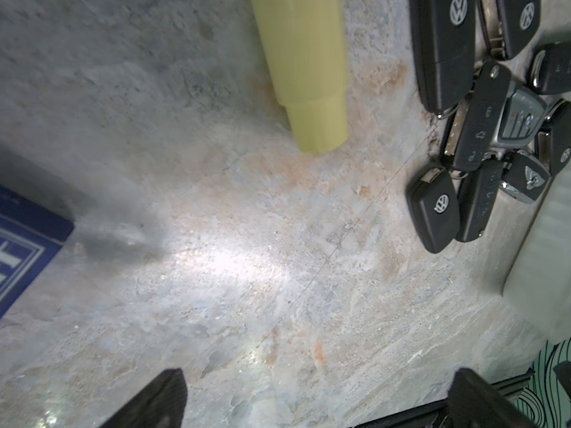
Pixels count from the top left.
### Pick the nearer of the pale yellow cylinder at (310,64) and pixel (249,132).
Between the pale yellow cylinder at (310,64) and pixel (249,132), the one that comes first in depth is the pale yellow cylinder at (310,64).

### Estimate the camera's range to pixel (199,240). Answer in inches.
Seen from the camera, pixel (199,240) lies at a depth of 5.3 in.

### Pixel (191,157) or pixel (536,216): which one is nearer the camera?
In the depth comparison of pixel (191,157) and pixel (536,216), the closer one is pixel (191,157).

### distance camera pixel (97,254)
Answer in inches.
From the lens, pixel (97,254) is about 4.7 in away.

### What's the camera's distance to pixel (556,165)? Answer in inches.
Pixel (556,165) appears at a camera distance of 9.0 in.

